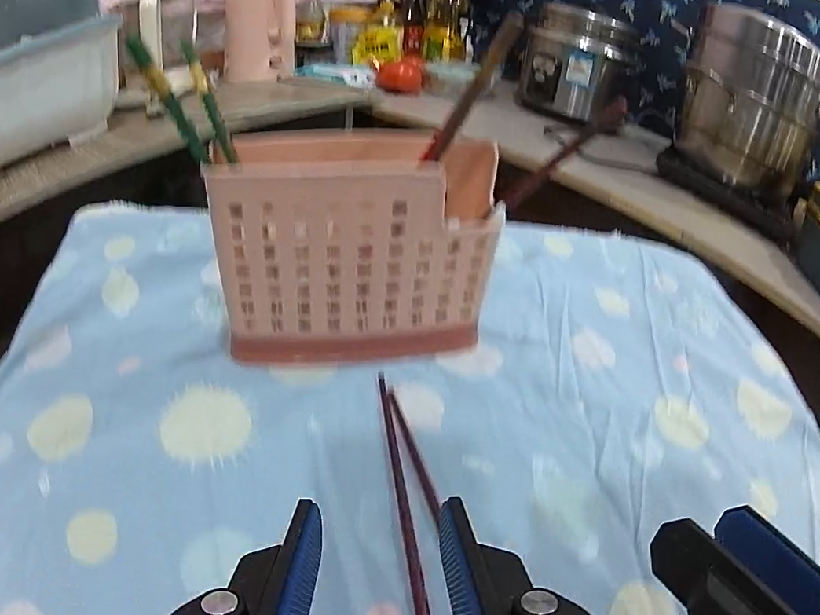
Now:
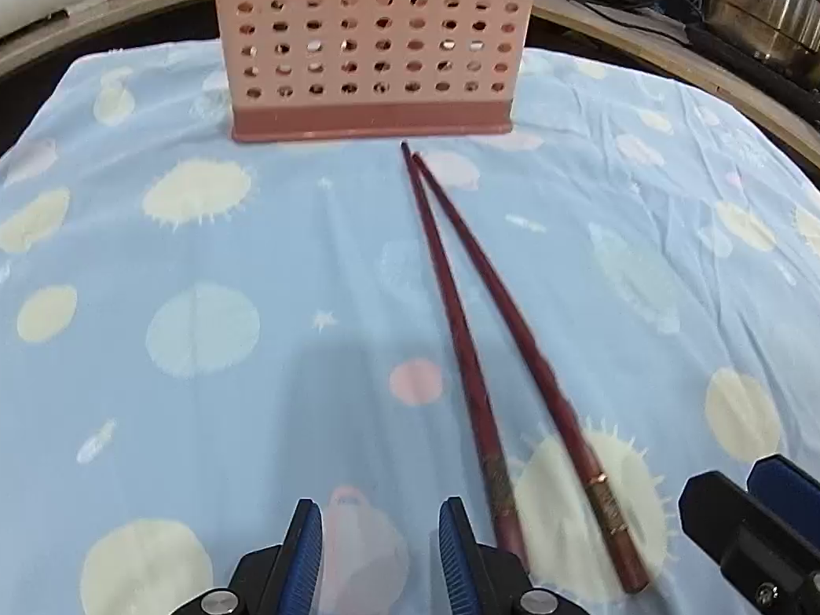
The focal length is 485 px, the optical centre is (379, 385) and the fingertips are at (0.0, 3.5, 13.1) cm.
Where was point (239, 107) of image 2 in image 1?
[236, 333]
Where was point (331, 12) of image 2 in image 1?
[317, 258]
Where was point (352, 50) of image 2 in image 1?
[335, 291]
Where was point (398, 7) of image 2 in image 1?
[377, 253]
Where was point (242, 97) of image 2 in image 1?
[239, 327]
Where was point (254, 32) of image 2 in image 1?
[249, 272]
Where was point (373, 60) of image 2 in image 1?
[354, 300]
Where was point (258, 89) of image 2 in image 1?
[253, 322]
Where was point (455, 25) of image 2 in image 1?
[428, 266]
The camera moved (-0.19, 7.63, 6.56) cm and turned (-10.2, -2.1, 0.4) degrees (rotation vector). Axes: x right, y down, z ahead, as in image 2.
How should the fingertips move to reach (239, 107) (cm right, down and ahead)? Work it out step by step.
In image 1: (236, 333)
Lens distortion: too large to triangulate
Depth by eye ≈ 24.9 cm
Right of the camera ≈ -8.5 cm
Down from the camera ≈ -16.8 cm
Offset = (right, down, depth) - fingertips = (-8.5, -16.8, 24.9) - (0.0, 3.5, 13.1) = (-8.5, -20.3, 11.8) cm
Between the fingers? no
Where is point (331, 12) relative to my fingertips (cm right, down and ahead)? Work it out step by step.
In image 1: (317, 258)
Lens distortion: too large to triangulate
Depth by eye ≈ 20.2 cm
Right of the camera ≈ -2.5 cm
Down from the camera ≈ -20.0 cm
Offset = (right, down, depth) - fingertips = (-2.5, -20.0, 20.2) - (0.0, 3.5, 13.1) = (-2.5, -23.5, 7.1) cm
Between the fingers? no
